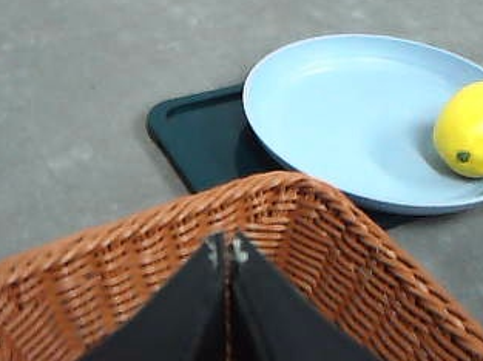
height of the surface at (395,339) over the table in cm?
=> Its height is 4.1 centimetres.
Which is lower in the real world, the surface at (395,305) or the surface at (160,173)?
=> The surface at (160,173) is lower.
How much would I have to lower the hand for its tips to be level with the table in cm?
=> I'd estimate 20.8 centimetres.
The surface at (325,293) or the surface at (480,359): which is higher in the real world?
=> The surface at (480,359) is higher.
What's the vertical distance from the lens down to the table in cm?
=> The camera is at 30.9 centimetres.
